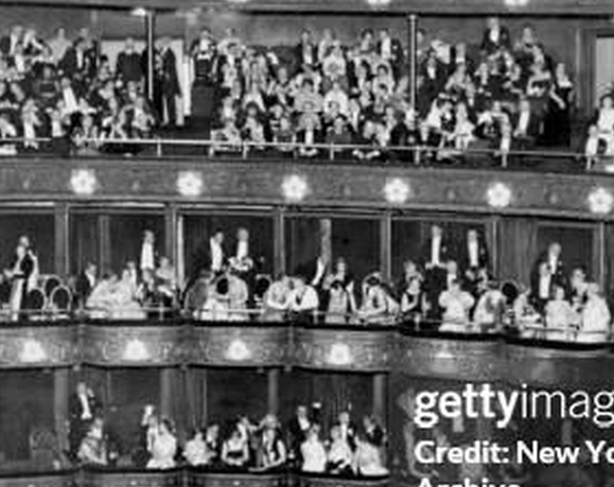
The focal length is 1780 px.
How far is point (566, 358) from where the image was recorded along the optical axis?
114ft

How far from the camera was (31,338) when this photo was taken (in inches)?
1452

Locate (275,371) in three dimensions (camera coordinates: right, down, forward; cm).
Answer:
(-72, 289, 4003)

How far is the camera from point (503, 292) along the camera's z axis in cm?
3665

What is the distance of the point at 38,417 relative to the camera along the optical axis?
39866mm

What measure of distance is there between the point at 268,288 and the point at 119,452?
4715 mm

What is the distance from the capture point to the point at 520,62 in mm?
37309

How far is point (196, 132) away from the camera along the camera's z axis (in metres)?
39.5

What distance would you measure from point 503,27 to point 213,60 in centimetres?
648

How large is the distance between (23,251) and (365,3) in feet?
30.2

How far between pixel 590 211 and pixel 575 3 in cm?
450

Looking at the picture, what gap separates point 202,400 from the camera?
40.5 meters

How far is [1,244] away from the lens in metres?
39.9

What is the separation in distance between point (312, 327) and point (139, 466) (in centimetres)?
461

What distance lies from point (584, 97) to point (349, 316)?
8.08 metres

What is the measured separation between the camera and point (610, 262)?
3790cm

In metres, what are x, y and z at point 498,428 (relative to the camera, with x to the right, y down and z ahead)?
(3.92, 3.78, 36.37)

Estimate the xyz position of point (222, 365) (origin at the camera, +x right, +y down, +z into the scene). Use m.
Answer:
(-1.79, 2.57, 37.57)
